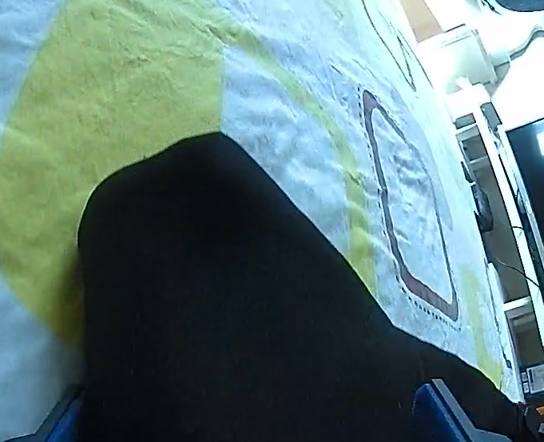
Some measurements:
which nearer pixel 534,178 or pixel 420,224: pixel 420,224
dist pixel 420,224 to pixel 34,252: 0.438 m
pixel 542,188 distance to camera: 1.853 m
closest to lens, pixel 321,33 or pixel 334,122: pixel 334,122
spatial distance pixel 499,199 to pixel 334,122: 1.904 m
nearer to lens (pixel 499,199 / pixel 34,252): pixel 34,252
distance between pixel 542,188 and pixel 534,178: 0.061 m
